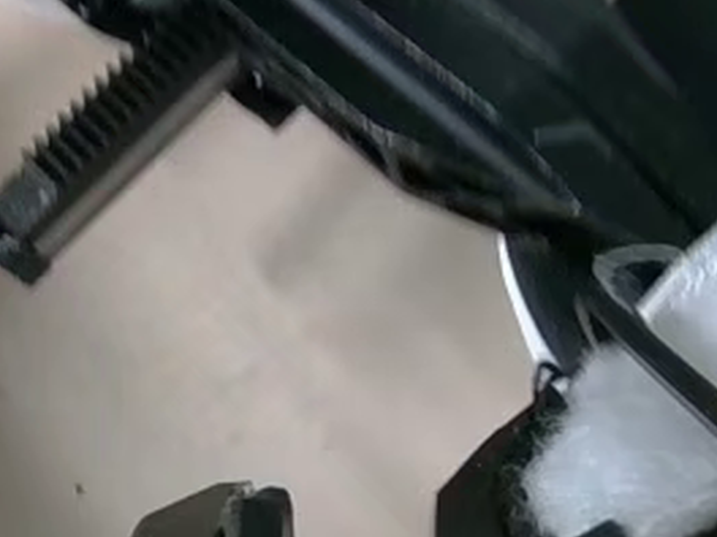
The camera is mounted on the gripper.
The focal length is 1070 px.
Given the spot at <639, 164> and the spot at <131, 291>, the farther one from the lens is the spot at <131, 291>.
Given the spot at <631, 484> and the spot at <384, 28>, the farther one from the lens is the spot at <384, 28>.
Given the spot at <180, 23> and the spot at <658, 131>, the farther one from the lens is the spot at <180, 23>.
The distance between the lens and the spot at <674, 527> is 7.3 centimeters.
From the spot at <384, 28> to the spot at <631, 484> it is 6.2 centimeters.
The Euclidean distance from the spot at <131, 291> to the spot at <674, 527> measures 14.9 centimeters.
